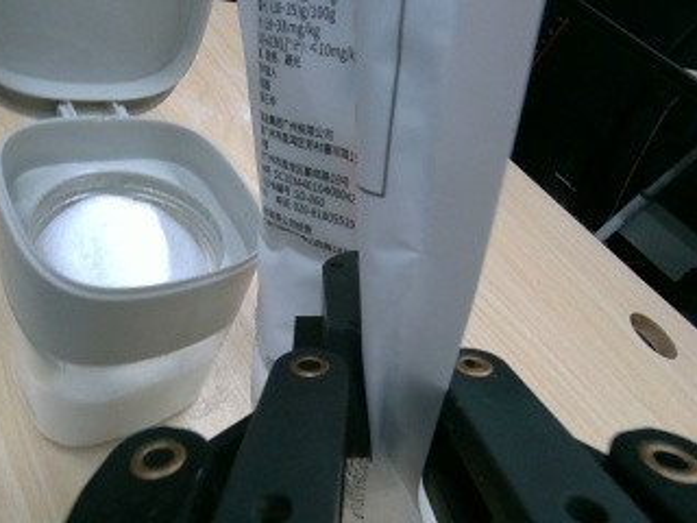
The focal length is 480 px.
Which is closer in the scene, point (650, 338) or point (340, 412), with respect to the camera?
point (340, 412)

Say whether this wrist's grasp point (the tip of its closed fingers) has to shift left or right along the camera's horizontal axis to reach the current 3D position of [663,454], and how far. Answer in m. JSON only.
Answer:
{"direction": "right", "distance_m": 0.035}

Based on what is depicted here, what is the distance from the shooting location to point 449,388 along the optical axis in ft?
0.228

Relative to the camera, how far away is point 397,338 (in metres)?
0.066

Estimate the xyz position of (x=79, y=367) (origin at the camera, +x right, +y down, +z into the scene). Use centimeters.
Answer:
(-7.9, 3.1, 13.5)

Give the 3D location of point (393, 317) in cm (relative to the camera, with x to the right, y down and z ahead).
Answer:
(0.6, 0.8, 6.5)

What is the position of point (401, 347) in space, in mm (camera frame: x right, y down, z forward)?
(7, 12, 67)

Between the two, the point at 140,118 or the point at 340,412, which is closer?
the point at 340,412

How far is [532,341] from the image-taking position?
0.356m

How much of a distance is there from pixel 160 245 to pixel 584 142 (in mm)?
1740

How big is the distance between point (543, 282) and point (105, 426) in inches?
14.23

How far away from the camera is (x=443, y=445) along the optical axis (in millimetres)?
71

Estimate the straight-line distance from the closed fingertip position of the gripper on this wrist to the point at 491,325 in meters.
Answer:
0.256

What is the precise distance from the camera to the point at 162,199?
17.8 cm

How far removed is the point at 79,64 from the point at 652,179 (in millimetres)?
1687

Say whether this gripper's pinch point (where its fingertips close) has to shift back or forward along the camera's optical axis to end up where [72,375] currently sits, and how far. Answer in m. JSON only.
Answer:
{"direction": "forward", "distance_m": 0.027}

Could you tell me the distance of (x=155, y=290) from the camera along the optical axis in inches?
4.80

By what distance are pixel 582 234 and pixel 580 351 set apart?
19.4 cm

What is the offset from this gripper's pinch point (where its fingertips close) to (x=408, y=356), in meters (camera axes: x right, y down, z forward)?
(0.005, 0.007, -0.046)

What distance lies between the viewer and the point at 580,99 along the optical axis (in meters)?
1.614

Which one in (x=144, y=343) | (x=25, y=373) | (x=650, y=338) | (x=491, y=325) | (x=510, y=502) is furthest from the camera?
(x=650, y=338)

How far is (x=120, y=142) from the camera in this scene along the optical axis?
166 mm

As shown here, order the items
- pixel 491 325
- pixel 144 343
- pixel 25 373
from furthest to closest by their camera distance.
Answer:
pixel 491 325, pixel 25 373, pixel 144 343

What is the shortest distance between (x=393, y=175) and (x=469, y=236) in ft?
0.038

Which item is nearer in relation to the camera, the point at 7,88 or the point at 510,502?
the point at 510,502

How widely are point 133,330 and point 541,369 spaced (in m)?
0.292

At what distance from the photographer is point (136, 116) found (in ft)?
0.541
